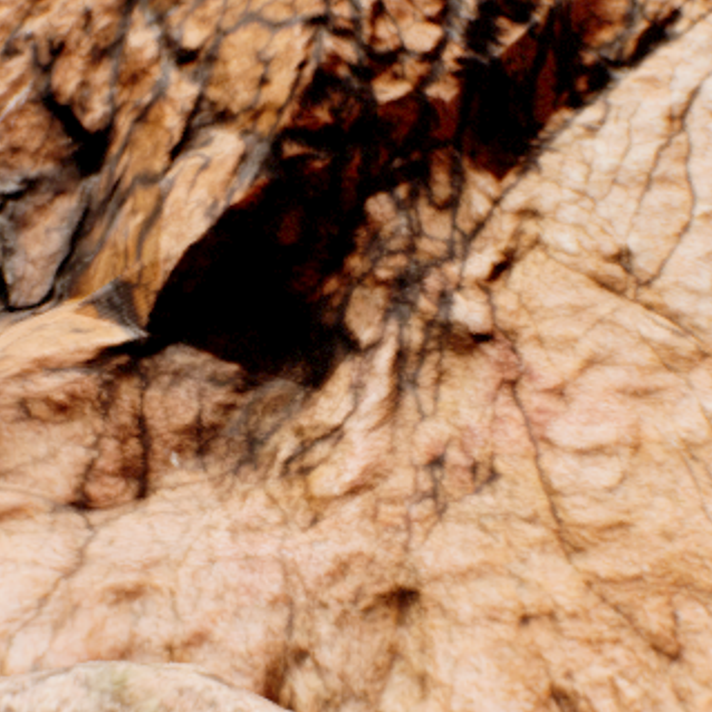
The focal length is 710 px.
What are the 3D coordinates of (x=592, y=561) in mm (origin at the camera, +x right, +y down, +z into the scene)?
(2933, 2621, 9044)

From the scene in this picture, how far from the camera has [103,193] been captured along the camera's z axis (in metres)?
13.3

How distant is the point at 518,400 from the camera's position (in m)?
10.6

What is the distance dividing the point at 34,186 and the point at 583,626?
1249 centimetres

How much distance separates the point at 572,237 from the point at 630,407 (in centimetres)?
347

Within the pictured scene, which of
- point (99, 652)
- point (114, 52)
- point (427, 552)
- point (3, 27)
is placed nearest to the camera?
point (99, 652)

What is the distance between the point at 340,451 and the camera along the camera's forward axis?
10327mm

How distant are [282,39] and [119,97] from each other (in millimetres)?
3450

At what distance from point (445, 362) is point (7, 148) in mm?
10106

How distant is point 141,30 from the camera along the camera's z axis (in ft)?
45.3

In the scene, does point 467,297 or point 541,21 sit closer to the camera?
point 467,297

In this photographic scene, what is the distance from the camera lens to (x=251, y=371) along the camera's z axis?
11569 millimetres

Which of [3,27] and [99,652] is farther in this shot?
[3,27]

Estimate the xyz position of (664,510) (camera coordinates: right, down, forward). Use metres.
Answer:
(4.03, 2.09, 9.68)

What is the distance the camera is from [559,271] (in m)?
12.5

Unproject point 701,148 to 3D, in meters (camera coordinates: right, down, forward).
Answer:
(6.21, -3.67, 14.02)

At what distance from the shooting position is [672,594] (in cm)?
890

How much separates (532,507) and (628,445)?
1.79 metres

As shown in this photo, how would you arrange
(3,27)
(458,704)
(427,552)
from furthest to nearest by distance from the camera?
(3,27) → (427,552) → (458,704)

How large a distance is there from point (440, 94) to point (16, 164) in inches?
331

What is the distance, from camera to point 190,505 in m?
9.49

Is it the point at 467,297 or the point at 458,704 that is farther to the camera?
the point at 467,297

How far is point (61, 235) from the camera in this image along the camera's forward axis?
13537 millimetres
